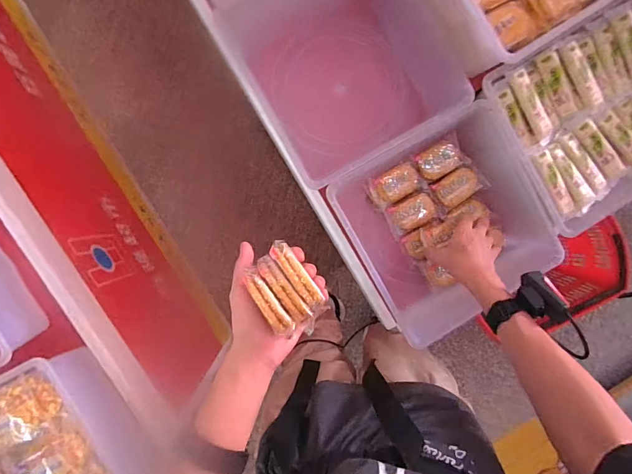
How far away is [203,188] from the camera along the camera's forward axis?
1.430 metres

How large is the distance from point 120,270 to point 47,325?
25.0cm

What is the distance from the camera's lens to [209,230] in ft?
4.807

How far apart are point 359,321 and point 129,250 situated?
2.670 feet

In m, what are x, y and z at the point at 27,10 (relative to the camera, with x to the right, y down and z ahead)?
(-0.945, -0.747, 1.313)

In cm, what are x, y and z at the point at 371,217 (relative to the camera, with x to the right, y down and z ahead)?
(10.8, -3.8, 73.4)

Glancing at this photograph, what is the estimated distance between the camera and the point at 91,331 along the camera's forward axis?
27.64 inches

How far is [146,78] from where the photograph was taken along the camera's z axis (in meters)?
1.361

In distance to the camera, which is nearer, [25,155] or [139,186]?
[25,155]

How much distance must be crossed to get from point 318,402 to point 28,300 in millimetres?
549

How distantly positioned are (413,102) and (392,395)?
0.499m

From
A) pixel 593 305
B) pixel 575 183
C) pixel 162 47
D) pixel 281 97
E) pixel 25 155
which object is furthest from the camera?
pixel 162 47

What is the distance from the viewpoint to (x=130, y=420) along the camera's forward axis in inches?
27.27

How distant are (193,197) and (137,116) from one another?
0.331m

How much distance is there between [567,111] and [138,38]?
1.357 meters

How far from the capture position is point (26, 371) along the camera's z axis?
1.950ft

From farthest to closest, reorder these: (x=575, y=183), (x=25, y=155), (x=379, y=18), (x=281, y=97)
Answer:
1. (x=25, y=155)
2. (x=281, y=97)
3. (x=379, y=18)
4. (x=575, y=183)

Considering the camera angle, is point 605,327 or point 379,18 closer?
point 379,18

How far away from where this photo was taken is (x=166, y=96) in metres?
1.360

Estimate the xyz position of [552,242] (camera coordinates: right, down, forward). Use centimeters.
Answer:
(38.7, 1.0, 60.2)

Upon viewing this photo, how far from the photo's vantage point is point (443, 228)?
2.198 feet

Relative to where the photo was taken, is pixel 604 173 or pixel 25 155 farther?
pixel 25 155

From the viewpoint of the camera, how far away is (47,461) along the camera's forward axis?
60.8 centimetres
